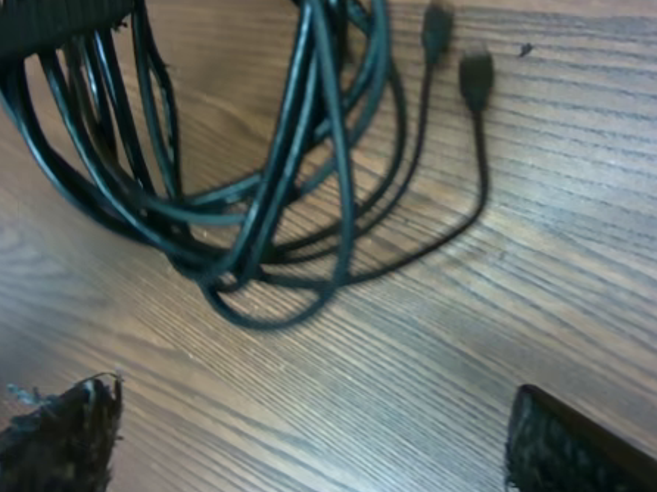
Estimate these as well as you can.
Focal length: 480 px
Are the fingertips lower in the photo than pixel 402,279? Yes.
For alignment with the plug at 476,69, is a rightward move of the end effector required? Yes.
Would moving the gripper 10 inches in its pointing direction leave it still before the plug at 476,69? No.
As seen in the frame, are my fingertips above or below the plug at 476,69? Below.
